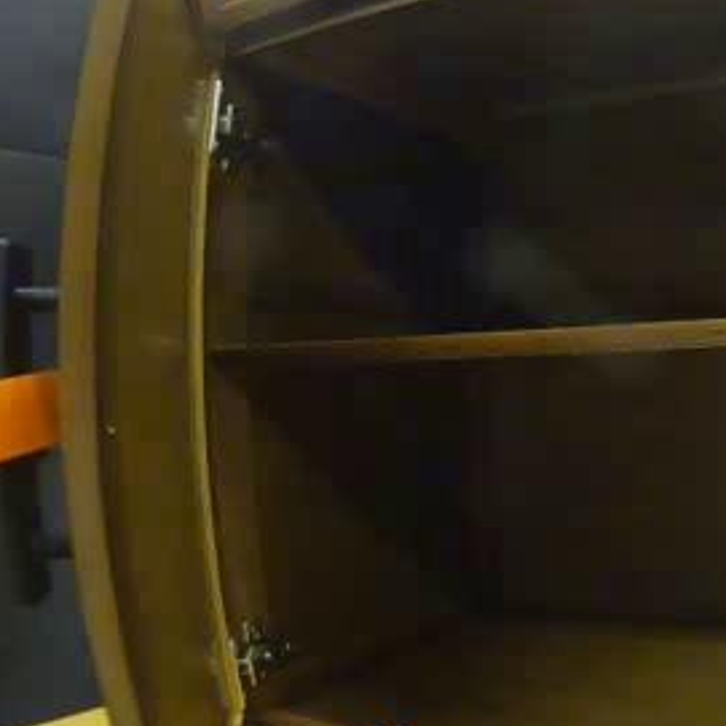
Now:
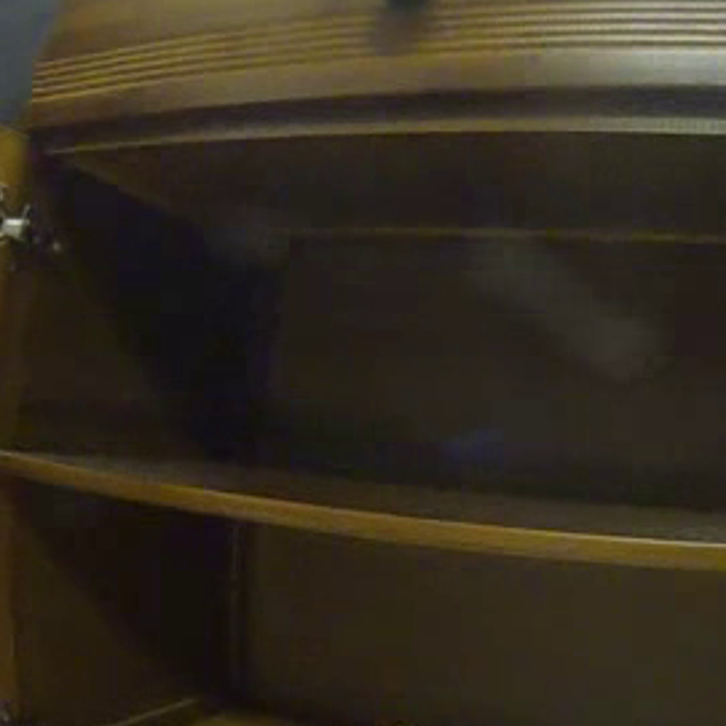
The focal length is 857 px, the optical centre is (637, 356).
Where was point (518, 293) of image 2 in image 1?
out of view
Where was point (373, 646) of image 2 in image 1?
[619, 518]
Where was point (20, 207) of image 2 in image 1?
[222, 107]
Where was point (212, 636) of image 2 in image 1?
[464, 531]
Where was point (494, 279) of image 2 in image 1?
[709, 135]
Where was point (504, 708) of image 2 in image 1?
out of view
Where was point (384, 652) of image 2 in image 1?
[630, 523]
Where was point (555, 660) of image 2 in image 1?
out of view
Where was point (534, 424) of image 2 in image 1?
out of view
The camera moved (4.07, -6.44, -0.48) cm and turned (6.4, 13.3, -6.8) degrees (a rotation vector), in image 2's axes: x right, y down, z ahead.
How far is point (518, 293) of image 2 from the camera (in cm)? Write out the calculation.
Match in image 1: out of view, so can't triangulate
Estimated depth ~ 78.2 cm
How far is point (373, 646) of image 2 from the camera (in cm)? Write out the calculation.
Match in image 1: (619, 518)
Lens distortion: too large to triangulate
Estimated depth ~ 76.6 cm
